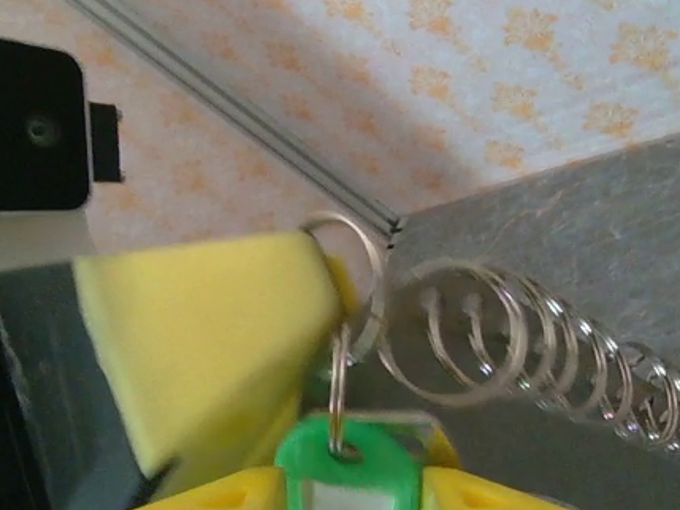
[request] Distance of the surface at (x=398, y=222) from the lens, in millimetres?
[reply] It's 951 millimetres away.
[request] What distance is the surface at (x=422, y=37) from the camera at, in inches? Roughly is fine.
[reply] Somewhere near 24 inches.
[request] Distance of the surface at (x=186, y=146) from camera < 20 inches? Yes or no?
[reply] no
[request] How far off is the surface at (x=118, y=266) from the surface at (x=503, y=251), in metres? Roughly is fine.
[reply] Roughly 0.62 metres.
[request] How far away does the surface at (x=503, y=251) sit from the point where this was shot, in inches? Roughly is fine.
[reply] I'd say 26 inches.
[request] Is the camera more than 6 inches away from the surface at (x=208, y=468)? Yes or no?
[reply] no
